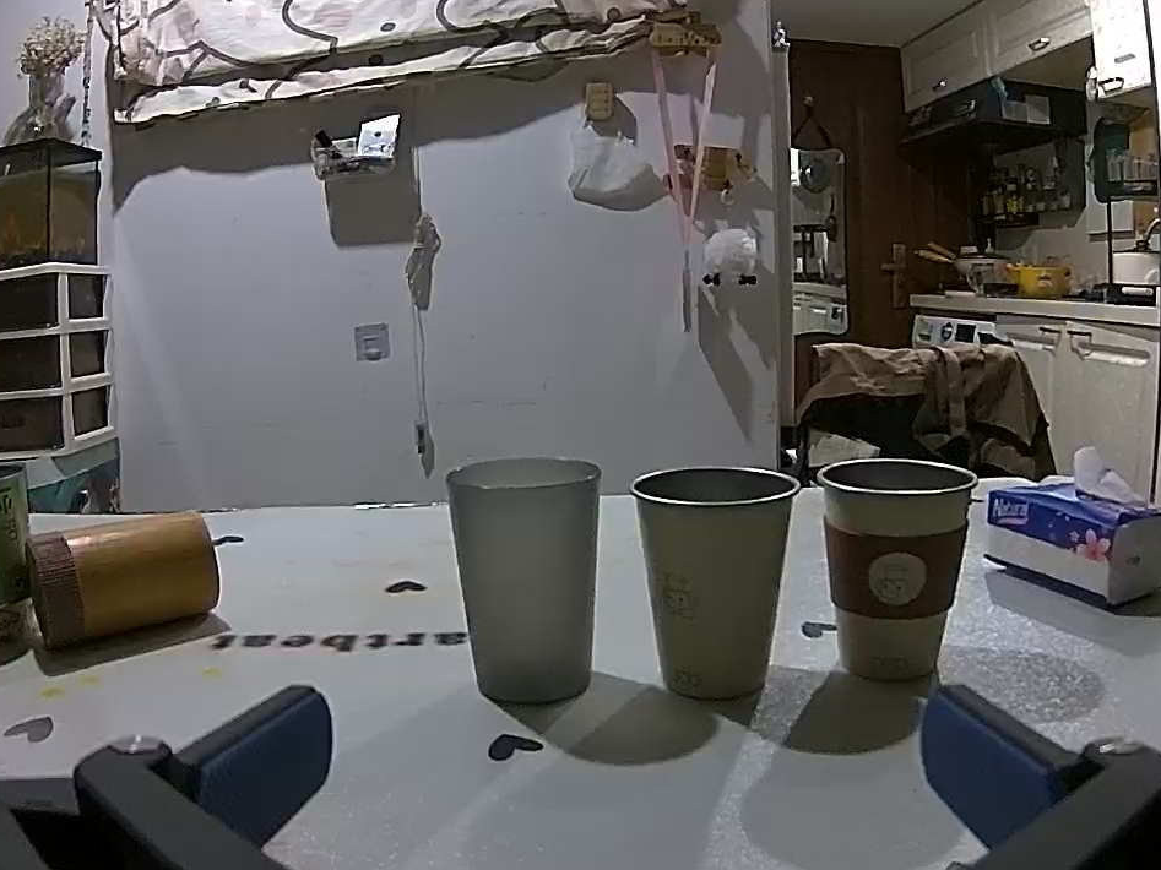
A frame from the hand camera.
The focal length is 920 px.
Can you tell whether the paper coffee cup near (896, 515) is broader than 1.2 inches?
yes
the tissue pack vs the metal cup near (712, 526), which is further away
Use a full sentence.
Between the tissue pack and the metal cup near (712, 526), the one lying at greater depth is the tissue pack.
